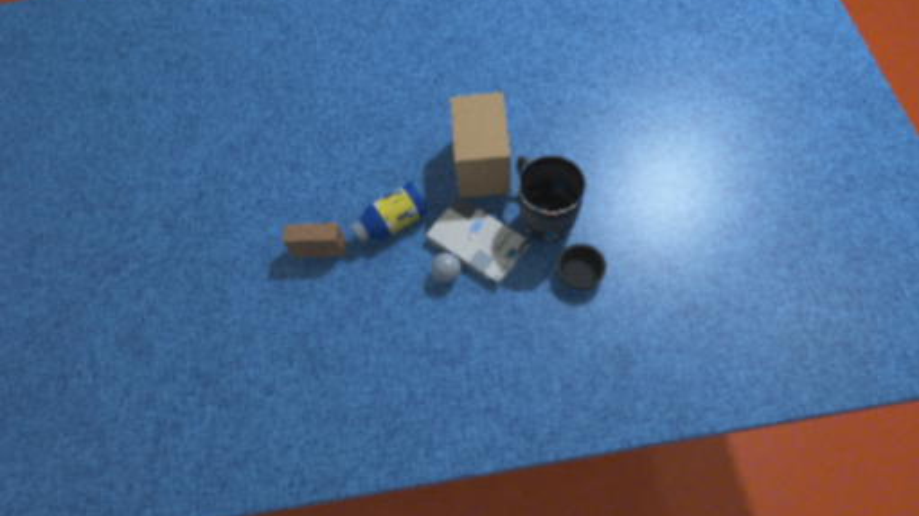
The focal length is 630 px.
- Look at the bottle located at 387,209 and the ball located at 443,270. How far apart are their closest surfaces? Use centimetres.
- ~6.8 centimetres.
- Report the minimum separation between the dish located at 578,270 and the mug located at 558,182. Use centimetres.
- ~1.9 centimetres.
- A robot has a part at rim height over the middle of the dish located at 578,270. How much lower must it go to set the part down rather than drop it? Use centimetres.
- ~2.0 centimetres.
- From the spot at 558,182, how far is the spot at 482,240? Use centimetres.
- ~13.2 centimetres.
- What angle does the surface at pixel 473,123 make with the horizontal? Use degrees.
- ~0 degrees.
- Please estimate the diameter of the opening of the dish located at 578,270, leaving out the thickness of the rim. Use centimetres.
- ~5.7 centimetres.
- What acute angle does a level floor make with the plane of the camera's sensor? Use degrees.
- ~25 degrees.
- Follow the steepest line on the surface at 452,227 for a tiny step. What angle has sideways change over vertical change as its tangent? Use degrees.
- ~90 degrees.
